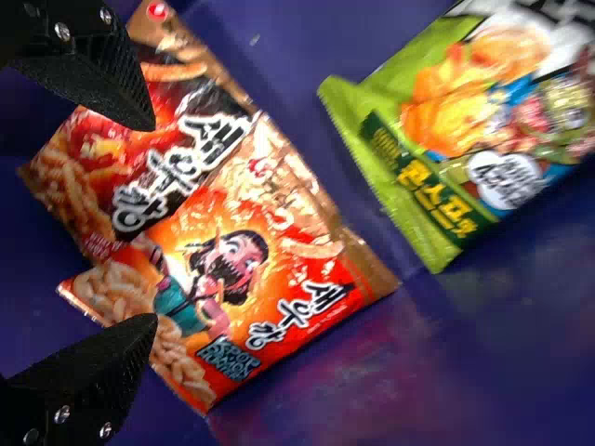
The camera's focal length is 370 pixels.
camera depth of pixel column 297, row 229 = 0.28 metres
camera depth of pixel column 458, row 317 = 0.20 metres
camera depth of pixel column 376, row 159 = 0.27 metres
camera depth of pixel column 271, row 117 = 0.31 metres
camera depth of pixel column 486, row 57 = 0.24 metres
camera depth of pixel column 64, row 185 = 0.30 metres
